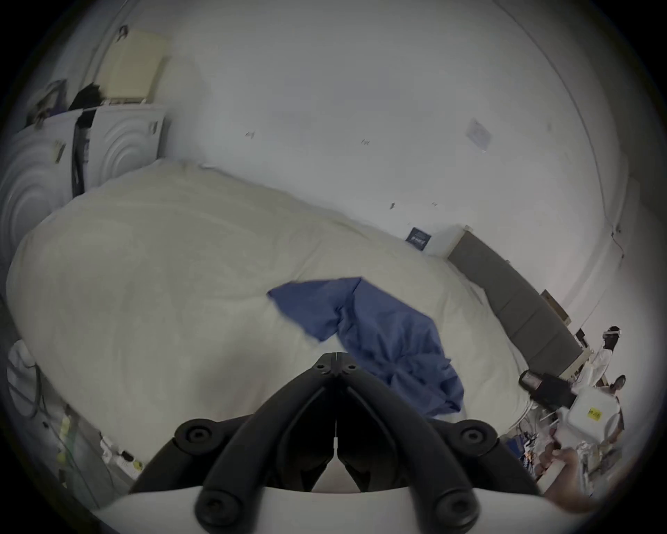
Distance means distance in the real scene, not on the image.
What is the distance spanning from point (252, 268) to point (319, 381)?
407 millimetres

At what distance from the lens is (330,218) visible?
96.1 cm

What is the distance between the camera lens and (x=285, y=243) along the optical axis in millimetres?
585

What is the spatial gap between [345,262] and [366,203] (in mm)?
695

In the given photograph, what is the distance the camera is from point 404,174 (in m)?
1.11

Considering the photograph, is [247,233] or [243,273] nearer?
[243,273]

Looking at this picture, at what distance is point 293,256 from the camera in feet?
1.81

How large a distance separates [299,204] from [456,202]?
1.10 meters

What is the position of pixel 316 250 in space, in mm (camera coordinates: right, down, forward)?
(-56, -57, 638)

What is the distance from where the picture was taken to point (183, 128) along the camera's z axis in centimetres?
81.6

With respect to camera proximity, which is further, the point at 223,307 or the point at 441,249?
the point at 441,249

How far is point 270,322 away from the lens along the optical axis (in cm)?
35.1

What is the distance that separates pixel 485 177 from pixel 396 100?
85.9cm

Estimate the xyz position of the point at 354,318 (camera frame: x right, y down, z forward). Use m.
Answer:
(0.047, 0.114, 0.432)

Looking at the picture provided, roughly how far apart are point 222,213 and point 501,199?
1.89m

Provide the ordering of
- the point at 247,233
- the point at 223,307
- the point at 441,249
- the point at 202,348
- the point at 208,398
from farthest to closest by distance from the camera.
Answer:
the point at 441,249
the point at 247,233
the point at 223,307
the point at 202,348
the point at 208,398

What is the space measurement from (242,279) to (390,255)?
69.5 cm

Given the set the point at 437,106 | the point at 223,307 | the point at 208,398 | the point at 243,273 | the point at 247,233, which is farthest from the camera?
the point at 437,106

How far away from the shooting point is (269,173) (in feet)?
3.48

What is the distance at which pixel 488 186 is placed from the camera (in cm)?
112.8

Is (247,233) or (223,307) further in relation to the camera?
(247,233)

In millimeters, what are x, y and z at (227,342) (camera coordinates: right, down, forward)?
(-175, 123, 279)

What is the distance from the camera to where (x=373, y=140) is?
3.246 ft
